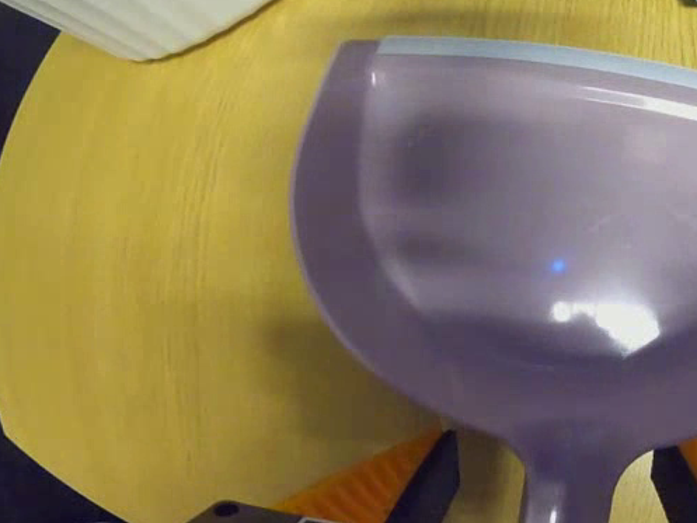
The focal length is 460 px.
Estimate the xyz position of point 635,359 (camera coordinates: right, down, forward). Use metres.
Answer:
(0.090, 0.037, 0.119)

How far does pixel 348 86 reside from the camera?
6.73 inches

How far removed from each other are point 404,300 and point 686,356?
99 mm

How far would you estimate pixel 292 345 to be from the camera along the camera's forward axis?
19.0cm

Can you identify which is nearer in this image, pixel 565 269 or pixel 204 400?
pixel 565 269

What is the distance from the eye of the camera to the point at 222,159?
21.1cm

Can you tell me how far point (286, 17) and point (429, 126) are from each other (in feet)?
0.421

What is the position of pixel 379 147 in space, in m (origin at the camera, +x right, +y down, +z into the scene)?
(0.009, -0.048, 0.167)

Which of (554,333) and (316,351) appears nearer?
(554,333)

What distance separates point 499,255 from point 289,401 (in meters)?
0.115

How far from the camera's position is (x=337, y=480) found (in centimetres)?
11.6

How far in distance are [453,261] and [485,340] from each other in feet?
0.108

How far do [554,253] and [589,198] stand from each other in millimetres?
25

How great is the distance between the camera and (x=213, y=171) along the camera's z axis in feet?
0.697

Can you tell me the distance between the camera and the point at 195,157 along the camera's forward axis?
0.714 ft

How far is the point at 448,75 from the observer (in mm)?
155

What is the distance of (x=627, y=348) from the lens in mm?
122

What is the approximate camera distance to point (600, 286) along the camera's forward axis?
0.429ft

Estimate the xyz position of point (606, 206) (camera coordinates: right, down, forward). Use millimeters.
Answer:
(86, -22, 132)

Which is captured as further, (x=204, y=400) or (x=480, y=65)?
(x=204, y=400)

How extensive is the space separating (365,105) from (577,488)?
166 mm
